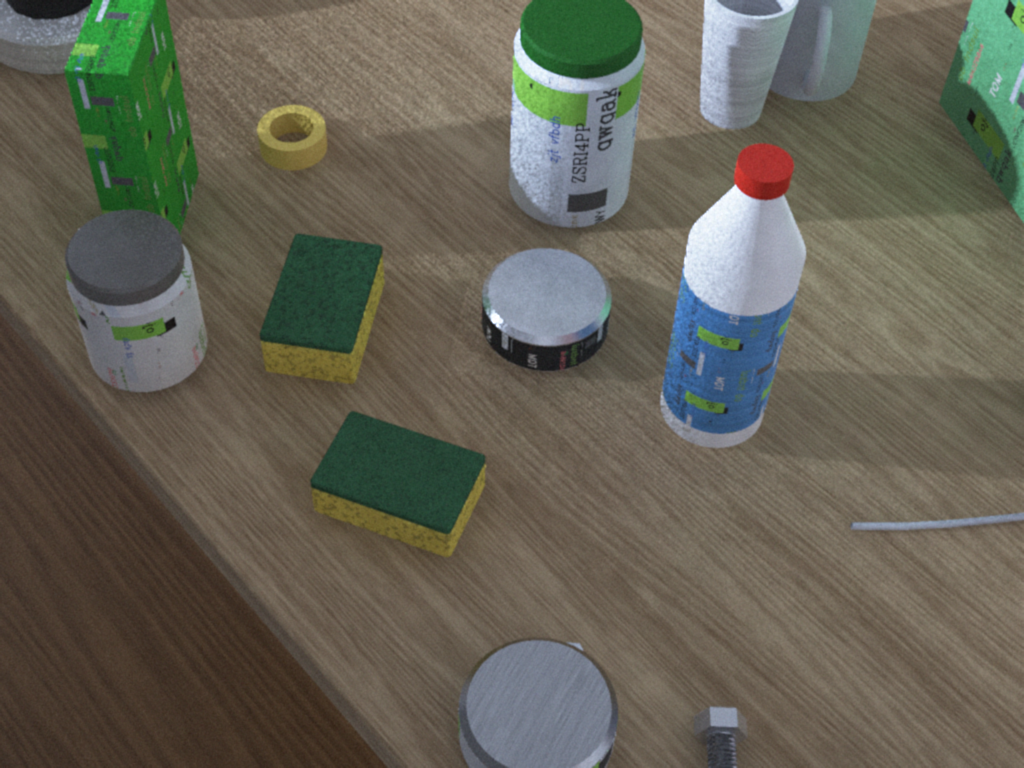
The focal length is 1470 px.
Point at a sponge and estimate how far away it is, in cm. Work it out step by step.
Location: (398, 483)
Edges: (324, 456), (473, 508)
Size in the image = √((473 - 324)² + (508 - 456)²) = 158 px
Real size ≈ 9.4 cm
Distance = focal length · real size / size in the image = 1470 · 9.4 / 158 = 87.5 cm
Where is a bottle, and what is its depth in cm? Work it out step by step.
Location: (734, 305)
Edges: (680, 285), (792, 305)
Size in the image = √((792 - 680)² + (305 - 285)²) = 114 px
Real size ≈ 6.5 cm
Distance = focal length · real size / size in the image = 1470 · 6.5 / 114 = 83.8 cm
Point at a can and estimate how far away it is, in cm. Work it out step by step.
Location: (546, 309)
Edges: (482, 310), (610, 310)
Size in the image = 610 - 482 = 128 px
Real size ≈ 8.3 cm
Distance = focal length · real size / size in the image = 1470 · 8.3 / 128 = 95.3 cm
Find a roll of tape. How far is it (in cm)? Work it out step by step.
Location: (289, 124)
Edges: (258, 137), (326, 137)
Size in the image = 326 - 258 = 68 px
Real size ≈ 4.9 cm
Distance = focal length · real size / size in the image = 1470 · 4.9 / 68 = 105.9 cm
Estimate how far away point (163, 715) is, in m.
1.709
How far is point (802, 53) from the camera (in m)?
1.104
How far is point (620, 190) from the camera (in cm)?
103.4
